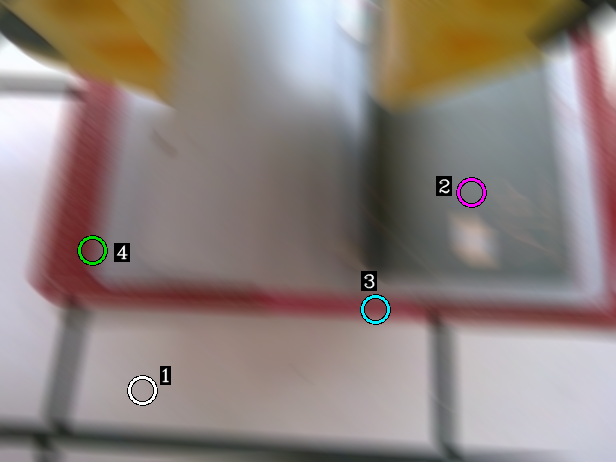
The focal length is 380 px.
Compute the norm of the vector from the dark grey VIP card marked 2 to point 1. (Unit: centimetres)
10.2 centimeters

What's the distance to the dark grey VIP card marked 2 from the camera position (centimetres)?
10.4 centimeters

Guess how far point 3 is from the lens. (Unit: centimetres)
10.2 centimeters

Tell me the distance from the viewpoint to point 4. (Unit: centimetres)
10.4 centimeters

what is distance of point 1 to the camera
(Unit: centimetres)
9.8 centimeters

